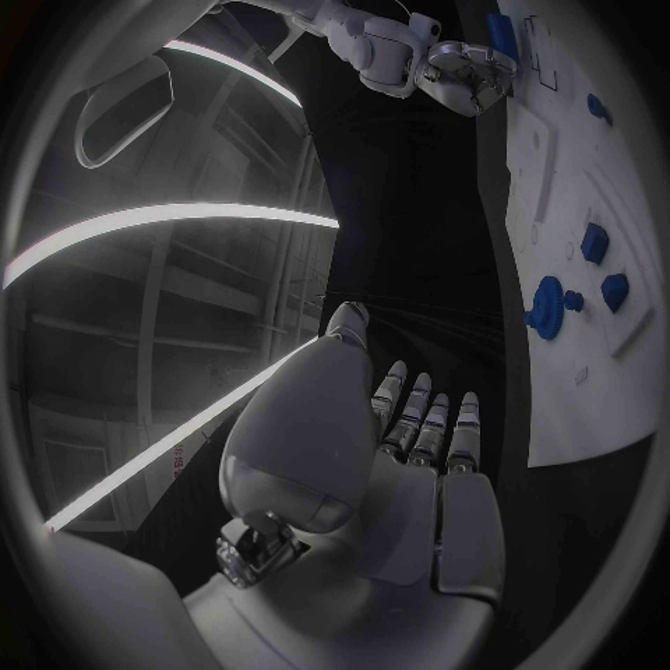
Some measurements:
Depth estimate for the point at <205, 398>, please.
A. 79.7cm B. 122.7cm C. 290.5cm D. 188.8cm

D

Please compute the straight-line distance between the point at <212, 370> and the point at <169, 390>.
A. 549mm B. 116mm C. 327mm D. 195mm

A

